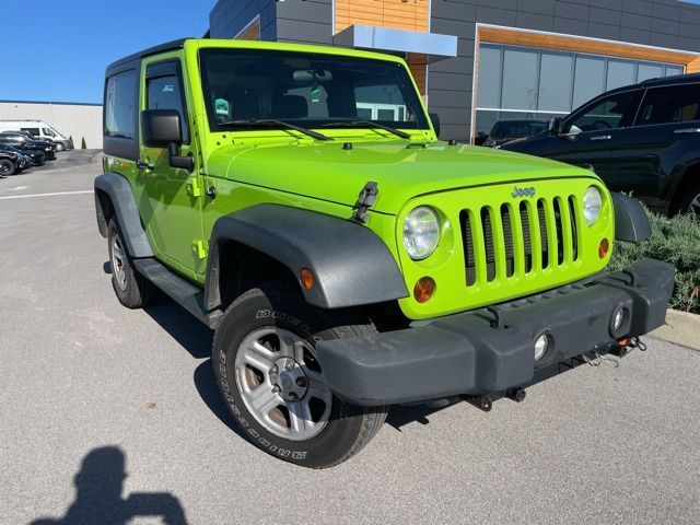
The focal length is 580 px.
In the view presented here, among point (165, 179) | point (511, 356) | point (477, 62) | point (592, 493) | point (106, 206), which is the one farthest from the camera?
point (477, 62)

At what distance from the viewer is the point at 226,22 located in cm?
2361

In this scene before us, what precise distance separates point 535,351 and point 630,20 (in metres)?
25.4

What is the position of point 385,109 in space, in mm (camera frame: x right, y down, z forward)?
(259, -1112, 4211)

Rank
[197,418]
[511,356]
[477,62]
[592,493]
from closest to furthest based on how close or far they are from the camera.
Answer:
[511,356], [592,493], [197,418], [477,62]

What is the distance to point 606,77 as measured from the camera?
2322cm

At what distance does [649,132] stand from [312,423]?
5364 mm

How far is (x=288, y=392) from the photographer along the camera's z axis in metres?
2.71

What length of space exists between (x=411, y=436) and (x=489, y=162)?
147 centimetres

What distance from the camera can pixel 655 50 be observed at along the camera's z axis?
24156 mm

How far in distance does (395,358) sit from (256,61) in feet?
7.84

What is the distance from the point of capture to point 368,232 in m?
2.32

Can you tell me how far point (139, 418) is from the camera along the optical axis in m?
3.27

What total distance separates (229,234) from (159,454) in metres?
1.17

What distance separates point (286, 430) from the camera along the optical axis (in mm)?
2781

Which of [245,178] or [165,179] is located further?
[165,179]

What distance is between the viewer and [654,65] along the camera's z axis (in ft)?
81.1

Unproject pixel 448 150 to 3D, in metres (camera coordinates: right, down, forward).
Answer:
(0.57, -0.65, 3.36)

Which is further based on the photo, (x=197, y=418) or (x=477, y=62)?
(x=477, y=62)

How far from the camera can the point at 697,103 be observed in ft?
19.4

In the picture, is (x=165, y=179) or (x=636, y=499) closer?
(x=636, y=499)

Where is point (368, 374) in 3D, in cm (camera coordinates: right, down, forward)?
(6, 40, 205)

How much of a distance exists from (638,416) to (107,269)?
5819 millimetres
